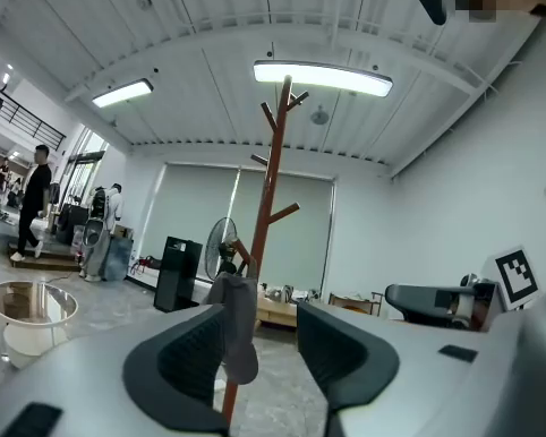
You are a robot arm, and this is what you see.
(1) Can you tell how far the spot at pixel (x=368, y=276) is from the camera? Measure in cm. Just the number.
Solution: 241.2
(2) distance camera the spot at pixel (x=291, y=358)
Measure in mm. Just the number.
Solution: 1497
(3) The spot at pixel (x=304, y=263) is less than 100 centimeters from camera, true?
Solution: no
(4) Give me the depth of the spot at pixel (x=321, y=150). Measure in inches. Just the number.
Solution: 108.9
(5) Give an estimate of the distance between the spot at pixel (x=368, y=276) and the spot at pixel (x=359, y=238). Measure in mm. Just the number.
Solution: 623
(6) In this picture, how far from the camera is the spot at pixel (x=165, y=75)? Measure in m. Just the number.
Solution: 1.540
